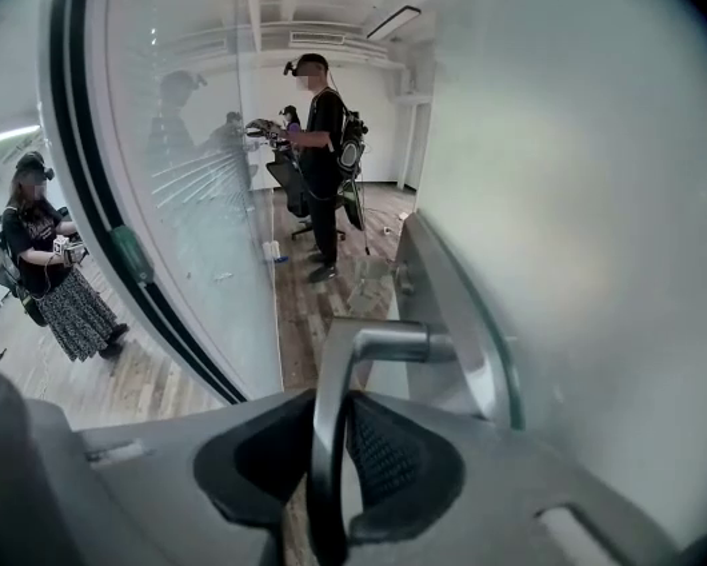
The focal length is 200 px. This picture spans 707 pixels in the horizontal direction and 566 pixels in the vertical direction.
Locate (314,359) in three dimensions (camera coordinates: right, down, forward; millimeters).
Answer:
(-241, 478, 1187)

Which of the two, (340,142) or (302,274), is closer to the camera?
(340,142)

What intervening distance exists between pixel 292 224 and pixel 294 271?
44.88 inches

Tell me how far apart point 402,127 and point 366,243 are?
3.635m

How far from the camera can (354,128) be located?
109.7cm

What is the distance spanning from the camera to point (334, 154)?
114.7cm

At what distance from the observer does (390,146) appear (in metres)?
4.175

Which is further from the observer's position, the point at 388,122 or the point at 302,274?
the point at 388,122

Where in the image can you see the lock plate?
(460, 335)

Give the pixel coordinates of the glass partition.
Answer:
(194, 215)

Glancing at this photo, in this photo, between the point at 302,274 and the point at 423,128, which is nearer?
the point at 302,274

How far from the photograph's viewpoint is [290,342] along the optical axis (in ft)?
4.176

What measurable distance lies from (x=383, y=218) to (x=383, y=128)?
2634 mm

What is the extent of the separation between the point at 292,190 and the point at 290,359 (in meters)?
1.566

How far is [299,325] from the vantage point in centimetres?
139.4

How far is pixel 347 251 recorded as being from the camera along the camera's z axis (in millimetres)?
2202

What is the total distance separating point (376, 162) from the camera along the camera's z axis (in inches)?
170.52

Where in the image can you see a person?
(42, 268)

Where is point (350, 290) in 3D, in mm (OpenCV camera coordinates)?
(-27, 62, 1706)

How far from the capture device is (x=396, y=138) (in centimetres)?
409.5
